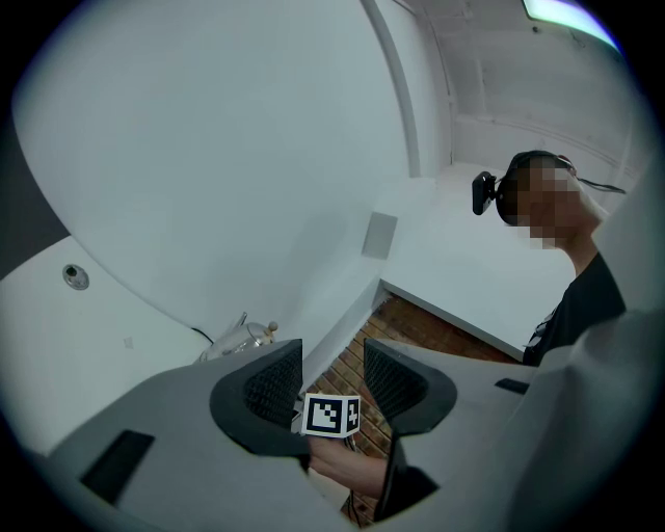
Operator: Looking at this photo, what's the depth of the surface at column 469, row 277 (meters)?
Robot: 0.573 meters or so.
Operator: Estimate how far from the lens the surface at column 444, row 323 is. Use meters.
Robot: 0.619 meters.
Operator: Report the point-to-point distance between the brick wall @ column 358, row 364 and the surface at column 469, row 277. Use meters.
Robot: Roughly 0.643 meters in a straight line.
